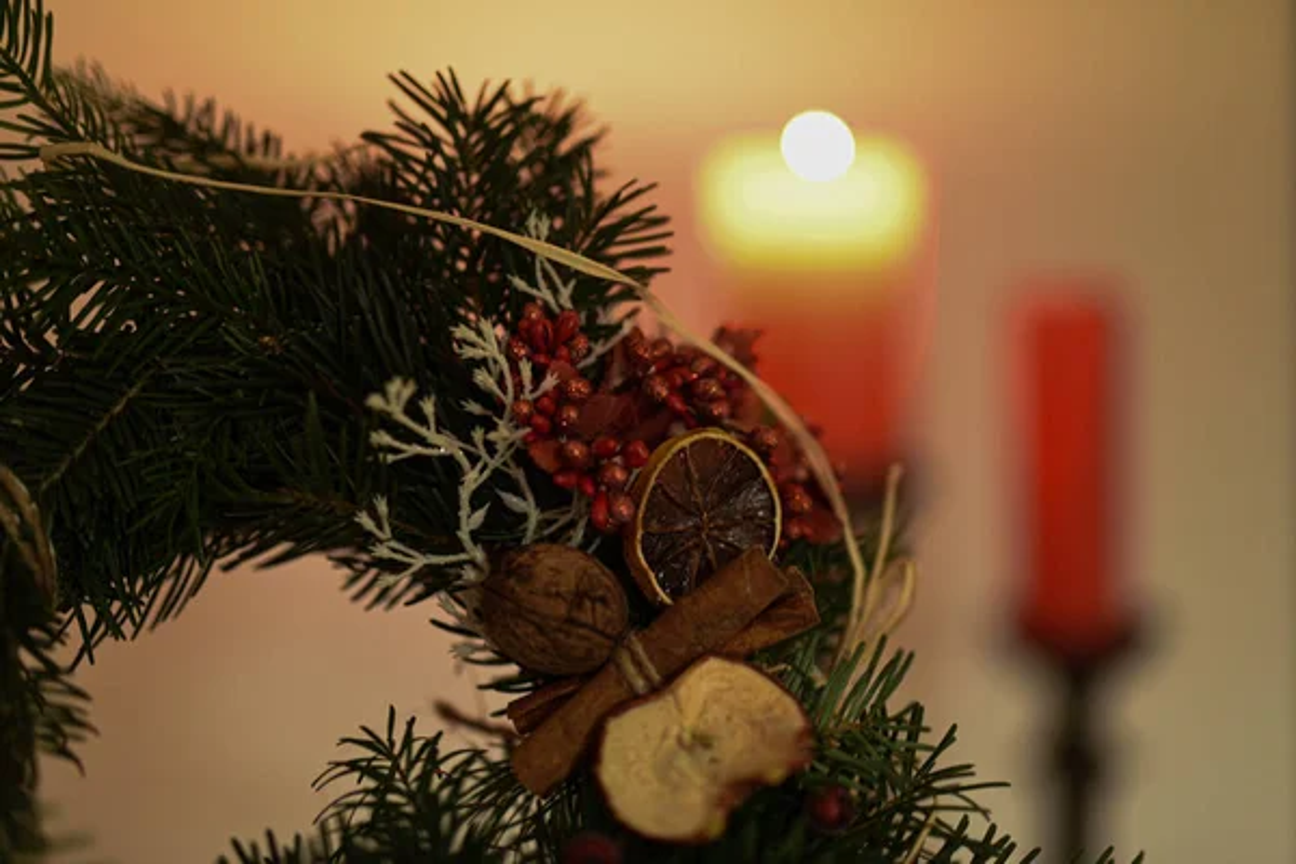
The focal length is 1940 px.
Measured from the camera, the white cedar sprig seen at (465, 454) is 46 cm away.
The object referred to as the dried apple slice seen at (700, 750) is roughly 4 cm long.
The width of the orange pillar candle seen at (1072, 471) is 4 cm.
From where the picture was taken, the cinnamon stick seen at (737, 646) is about 44 cm away.
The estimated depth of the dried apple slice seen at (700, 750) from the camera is 41 cm.
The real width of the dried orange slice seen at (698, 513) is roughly 4 cm.
